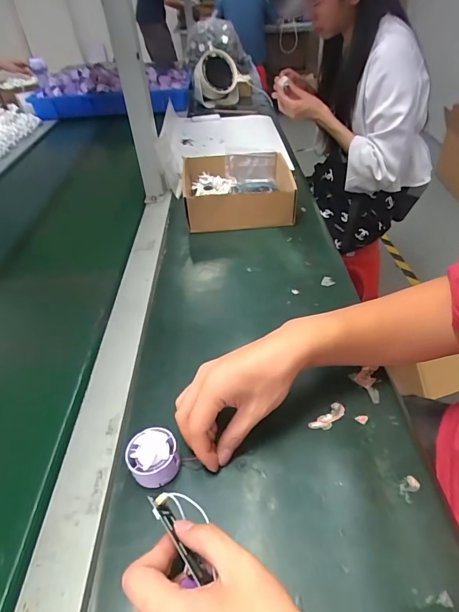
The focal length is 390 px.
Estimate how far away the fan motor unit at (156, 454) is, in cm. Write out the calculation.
Edges: (154, 426), (154, 488)
Physical size ~ 5.8 cm
Size in the image = 488 - 426 = 62 px
Distance from the camera = focal length * physical size / size in the image = 390 * 5.8 / 62 = 36.5 cm
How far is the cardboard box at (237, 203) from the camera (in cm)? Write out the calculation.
Edges: (183, 192), (296, 192)
Physical size ~ 22.8 cm
Size in the image = 296 - 183 = 113 px
Distance from the camera = focal length * physical size / size in the image = 390 * 22.8 / 113 = 78.7 cm
